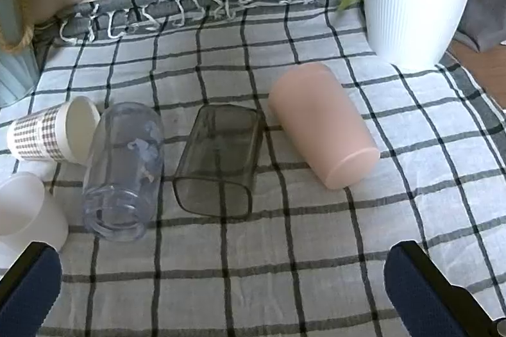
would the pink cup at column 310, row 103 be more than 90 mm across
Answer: Nope.
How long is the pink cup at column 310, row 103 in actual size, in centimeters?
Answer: 12.0 cm.
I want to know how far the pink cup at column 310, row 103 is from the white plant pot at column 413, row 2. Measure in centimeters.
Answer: 17.2 cm.
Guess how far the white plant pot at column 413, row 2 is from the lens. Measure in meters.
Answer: 0.373 m.
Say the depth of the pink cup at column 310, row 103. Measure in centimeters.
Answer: 34.8 cm.
